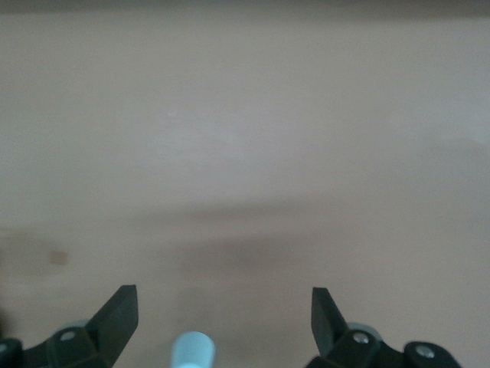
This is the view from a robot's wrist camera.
Q: Teleop check — nudging the hand 5 in forward, would it still be short of the blue cup? Write 1 for yes and 0 for no.
A: 1
Q: For the blue cup, what's the left/right correction for the gripper (inches)? Digits only. Positive means right.
A: -3.1
Q: What vertical correction in the tool frame aligns the tool tip with the blue cup (inches)? Digits only. Positive means down.
A: 10.4
